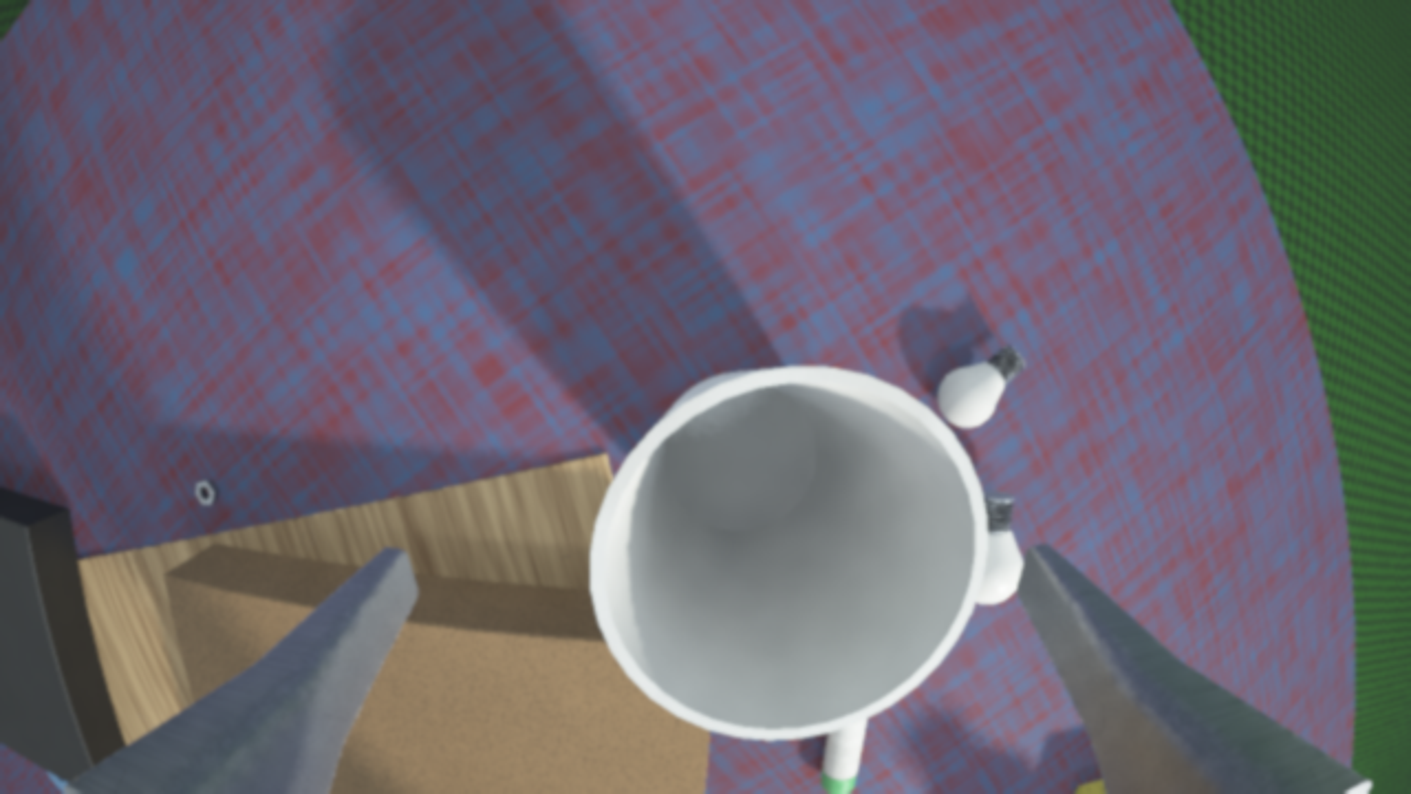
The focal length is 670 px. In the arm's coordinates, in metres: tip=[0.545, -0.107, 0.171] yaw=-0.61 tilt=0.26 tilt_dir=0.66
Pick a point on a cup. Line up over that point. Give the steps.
Cup: pixel (788, 552)
Where the gripper would land: (685, 423)
Error right in the image: about 0.034 m
Error up in the image: about -0.041 m
Image right, in the arm's axes = (cos(yaw), sin(yaw)) = (cos(-0.61), sin(-0.61)) = (0.820, -0.573)
Image up, in the arm's axes = (-sin(yaw), cos(yaw)) = (0.573, 0.820)
Move = error right * image right + error up * image up = 0.034 * (0.820, -0.573) + (-0.041) * (0.573, 0.820) = (0.004, -0.053) m
Goal = tip + move = (0.545, -0.107) + (0.004, -0.053) = (0.549, -0.160) m
Distance to move = sqrt(0.004^2 + (-0.053)^2) = 0.053 m
Lined up before moving (within 0.02 m)? 0.053 >= 0.02, so no
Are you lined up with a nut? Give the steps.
Nut: pixel (212, 490)
Where the gripper would land: (685, 423)
Error right in the image: about -0.204 m
Error up in the image: about -0.026 m
Image right, in the arm's axes = (cos(yaw), sin(yaw)) = (cos(-0.61), sin(-0.61)) = (0.820, -0.573)
Image up, in the arm's axes = (-sin(yaw), cos(yaw)) = (0.573, 0.820)
Move = error right * image right + error up * image up = -0.204 * (0.820, -0.573) + (-0.026) * (0.573, 0.820) = (-0.182, 0.096) m
Goal = tip + move = (0.545, -0.107) + (-0.182, 0.096) = (0.363, -0.011) m
Distance to move = sqrt((-0.182)^2 + 0.096^2) = 0.206 m
Lined up (within 0.02 m)? 0.206 >= 0.02, so no
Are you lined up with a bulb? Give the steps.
Bulb: pixel (977, 387)
Where the gripper would land: (685, 423)
Error right in the image: about 0.105 m
Error up in the image: about 0.015 m
Image right, in the arm's axes = (cos(yaw), sin(yaw)) = (cos(-0.61), sin(-0.61)) = (0.820, -0.573)
Image up, in the arm's axes = (-sin(yaw), cos(yaw)) = (0.573, 0.820)
Move = error right * image right + error up * image up = 0.105 * (0.820, -0.573) + 0.015 * (0.573, 0.820) = (0.095, -0.048) m
Goal = tip + move = (0.545, -0.107) + (0.095, -0.048) = (0.640, -0.155) m
Distance to move = sqrt(0.095^2 + (-0.048)^2) = 0.106 m
Lined up (within 0.02 m)? 0.106 >= 0.02, so no
